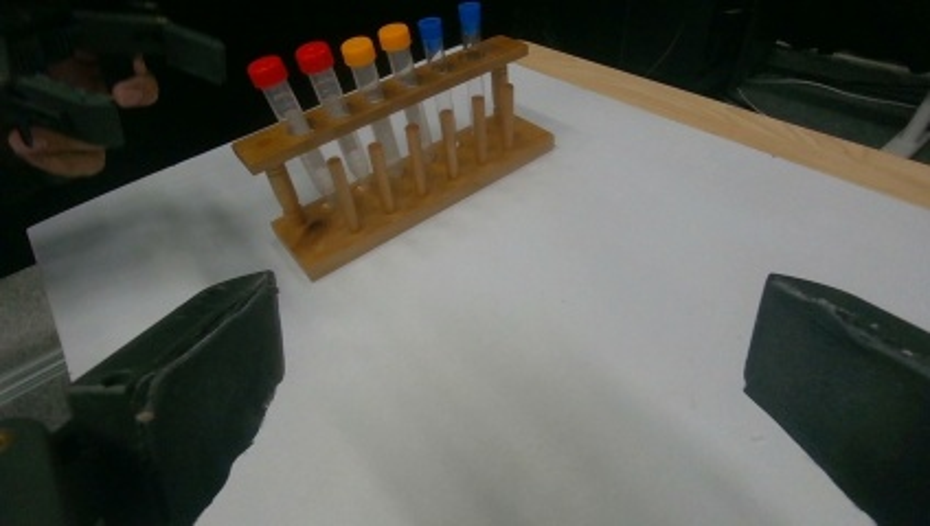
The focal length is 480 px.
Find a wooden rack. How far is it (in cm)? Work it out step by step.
Location: (330, 229)
Opposite edges: (282, 207), (513, 89)
Span in the image = sqrt((513 - 282)**2 + (207 - 89)**2) = 259 px
True span ~ 20.6 cm
Distance = focal length * true span / span in the image = 480 * 20.6 / 259 = 38.2 cm
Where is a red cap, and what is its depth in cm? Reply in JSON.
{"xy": [314, 53], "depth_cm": 29.1}
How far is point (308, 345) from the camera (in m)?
0.296
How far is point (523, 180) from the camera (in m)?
0.397
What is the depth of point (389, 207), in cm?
35.4
